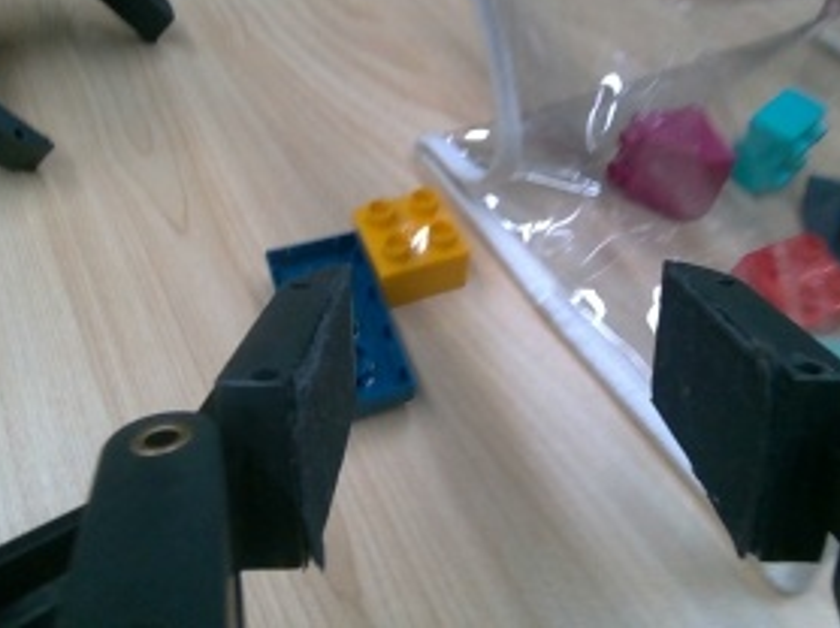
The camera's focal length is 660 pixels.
I'm curious how long the blue block at (790, 122) is. 4.3 cm
Looking at the picture, what's the actual width of the blue block at (790, 122)? 2.5 cm
Quick one: the yellow brick at (412, 237) or the blue block at (790, 122), which is farther out from the camera? The blue block
Ignore everything else; how wide is the yellow brick at (412, 237)? 3.1 cm
